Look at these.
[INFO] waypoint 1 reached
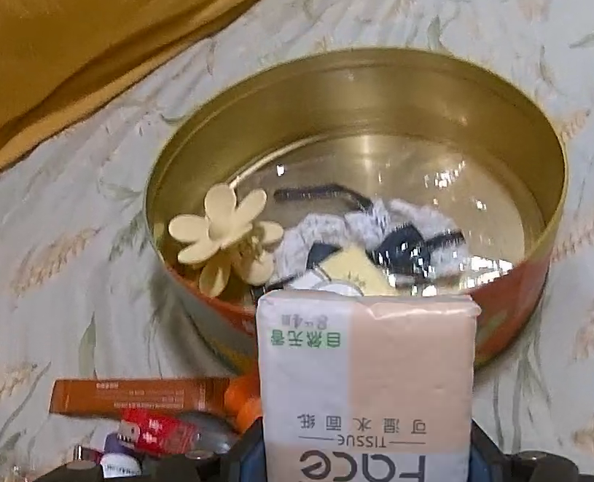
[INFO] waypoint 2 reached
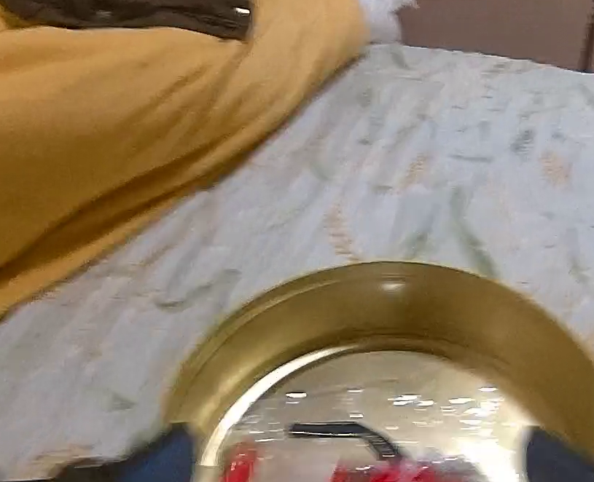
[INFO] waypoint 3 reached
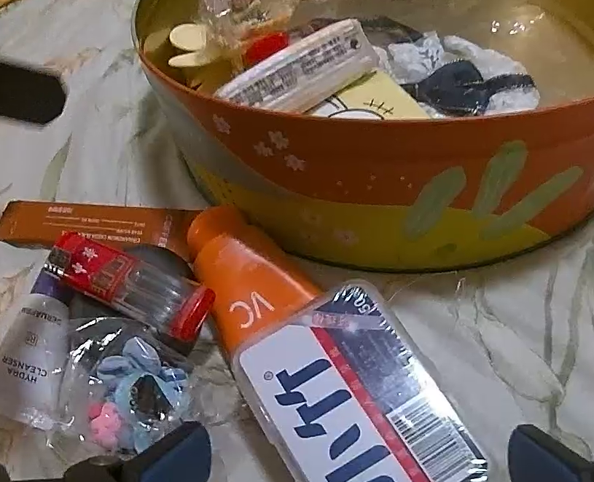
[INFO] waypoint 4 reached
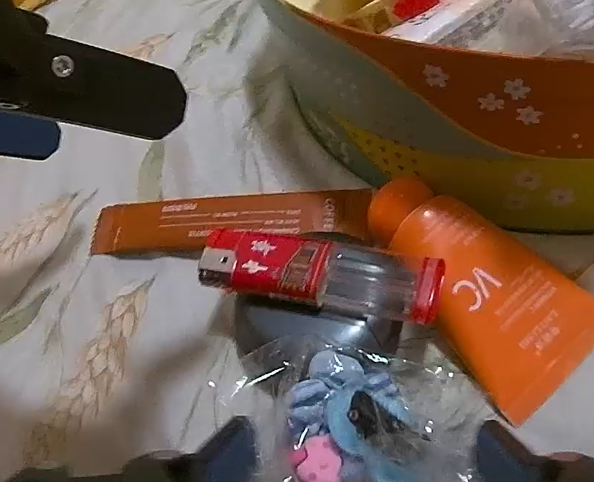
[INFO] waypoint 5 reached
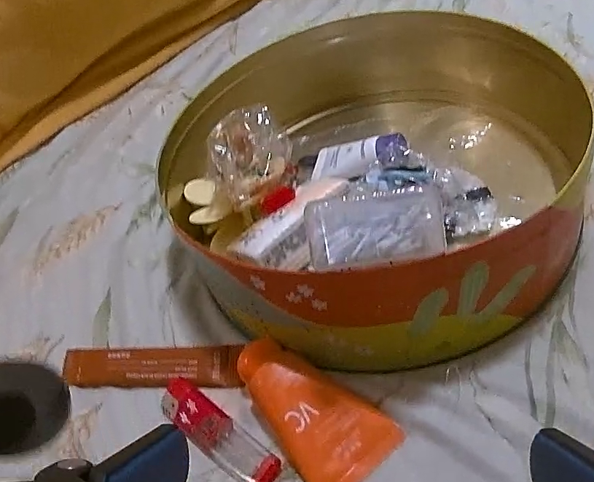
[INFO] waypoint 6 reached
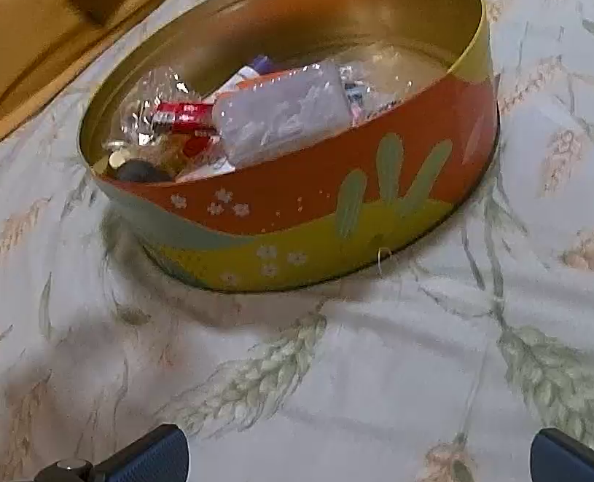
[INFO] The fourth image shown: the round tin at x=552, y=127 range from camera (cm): 15.0
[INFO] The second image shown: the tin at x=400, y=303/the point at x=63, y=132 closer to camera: tin at x=400, y=303
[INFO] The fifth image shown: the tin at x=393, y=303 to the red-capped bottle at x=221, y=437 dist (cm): 11.7
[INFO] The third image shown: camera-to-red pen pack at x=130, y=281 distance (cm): 20.9
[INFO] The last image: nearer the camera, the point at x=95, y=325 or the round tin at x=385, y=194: round tin at x=385, y=194
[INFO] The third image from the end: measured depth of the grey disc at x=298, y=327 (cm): 17.4
